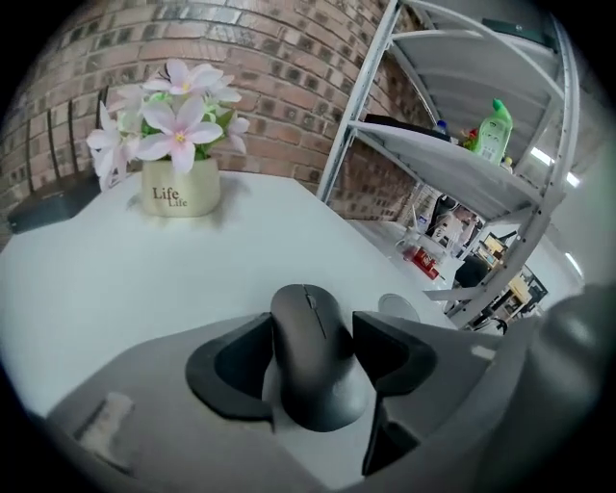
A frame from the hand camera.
Q: How far away from the viewer does the black mouse near (310, 351) sit, in cm? Tell me briefly.
A: I'd say 6.9 cm.
Q: What's the depth of the spot at pixel (399, 178) in this frame, in cm? Tell me briefly.
A: Somewhere near 83.0 cm.
Q: For the log: distance between the black mouse near (310, 351) and the spot at pixel (432, 165), in cm? Tell me briefly.
A: Roughly 65.3 cm in a straight line.
Q: Is the spot at pixel (312, 324) less than 14 cm out from the lens?
A: yes
Q: By how much does the camera's distance to the spot at pixel (407, 246) exceed its distance to the spot at pixel (191, 247), in cm? Tell me briefly.
A: By about 43.3 cm.
Q: I'd like the distance from the camera to the spot at pixel (397, 129). (Unit: cm) Tell me briefly.
A: Its depth is about 29.5 cm.
Q: Depth estimate for the spot at pixel (432, 165), please. (Unit: cm) Tell me briefly.
A: About 40.2 cm.
